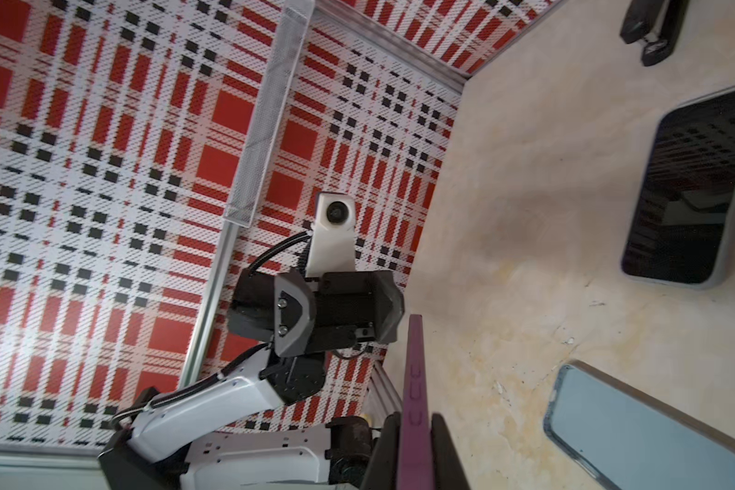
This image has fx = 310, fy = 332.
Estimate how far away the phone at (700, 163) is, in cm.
23.7
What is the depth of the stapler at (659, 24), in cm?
29.9
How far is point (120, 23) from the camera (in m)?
0.597
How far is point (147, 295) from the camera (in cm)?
65.7
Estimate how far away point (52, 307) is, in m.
0.606
